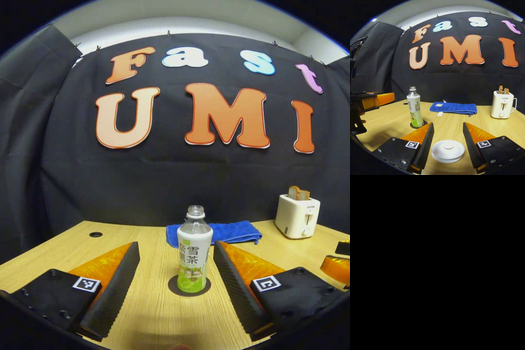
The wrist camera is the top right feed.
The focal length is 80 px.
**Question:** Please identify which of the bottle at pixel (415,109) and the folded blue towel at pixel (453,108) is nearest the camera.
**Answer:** The bottle is nearer.

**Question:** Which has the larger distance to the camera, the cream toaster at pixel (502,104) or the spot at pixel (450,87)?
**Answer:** The spot at pixel (450,87) is further.

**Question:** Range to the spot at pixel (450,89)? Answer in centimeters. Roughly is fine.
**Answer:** It's about 67 centimeters away.

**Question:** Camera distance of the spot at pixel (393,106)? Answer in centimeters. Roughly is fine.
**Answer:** Roughly 64 centimeters.

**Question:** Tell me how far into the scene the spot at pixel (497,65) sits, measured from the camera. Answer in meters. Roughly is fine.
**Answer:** Its depth is about 0.45 meters.

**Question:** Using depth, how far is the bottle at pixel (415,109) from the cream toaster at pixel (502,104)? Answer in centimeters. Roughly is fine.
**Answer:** Best guess: 43 centimeters.

